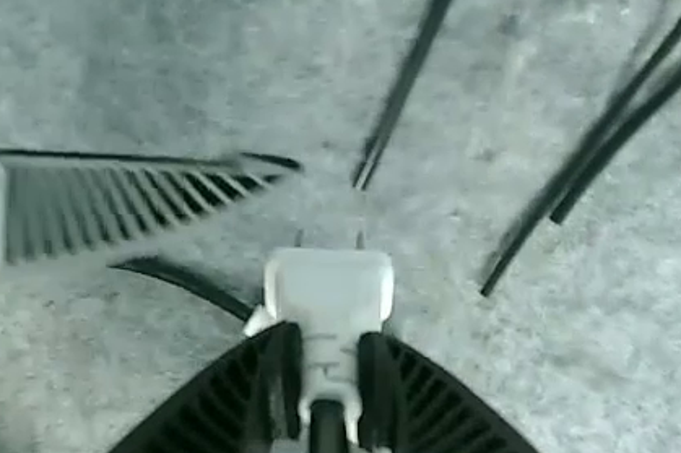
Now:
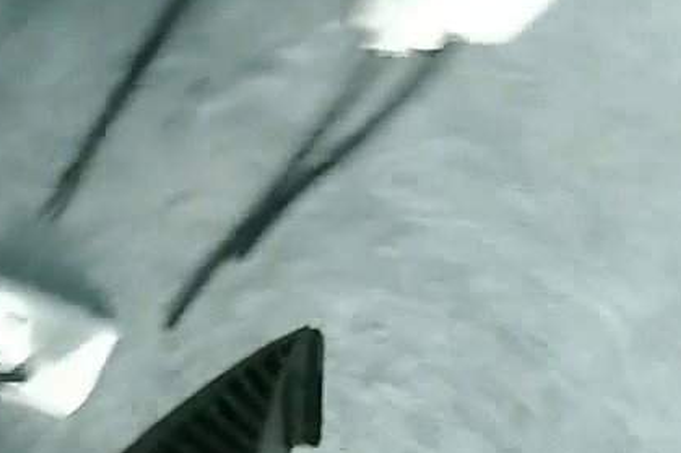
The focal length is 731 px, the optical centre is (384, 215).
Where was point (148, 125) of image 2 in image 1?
[453, 78]
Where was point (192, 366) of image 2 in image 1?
[507, 327]
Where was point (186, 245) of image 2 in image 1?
[496, 205]
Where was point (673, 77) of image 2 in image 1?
out of view
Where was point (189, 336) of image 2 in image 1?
[503, 298]
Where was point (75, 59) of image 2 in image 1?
[375, 12]
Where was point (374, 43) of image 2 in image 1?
out of view
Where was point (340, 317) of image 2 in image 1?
[665, 275]
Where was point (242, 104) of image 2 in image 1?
[554, 42]
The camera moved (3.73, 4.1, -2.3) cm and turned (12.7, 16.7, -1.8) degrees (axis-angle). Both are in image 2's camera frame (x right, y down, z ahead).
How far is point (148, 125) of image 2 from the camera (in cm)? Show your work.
Match in image 1: (453, 78)
Lens distortion: small
Corrected for the turn = (453, 78) rotated by (-12.7, -16.7, 1.8) degrees = (239, 241)
Parallax in y = 241 - 125 = 116 px
Pixels from centre = 241 - 215 = 26 px
Depth = (focal length × move down - pixels from centre × move ahead) / parallax = (731 × 4.1 - 26 × (-2.3)) / 116 = (2997.1 - (-59.8)) / 116 = 3056.9 / 116 = 26.4 cm
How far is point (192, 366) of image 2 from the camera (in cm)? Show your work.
Match in image 1: (507, 327)
Lens distortion: small
Corrected for the turn = (507, 327) rotated by (-12.7, -16.7, 1.8) degrees = (286, 502)
Parallax in y = 502 - 366 = 136 px
Pixels from centre = 502 - 215 = 287 px
Depth = (focal length × move down - pixels from centre × move ahead) / parallax = (731 × 4.1 - 287 × (-2.3)) / 136 = (2997.1 - (-660.1)) / 136 = 3657.2 / 136 = 26.9 cm
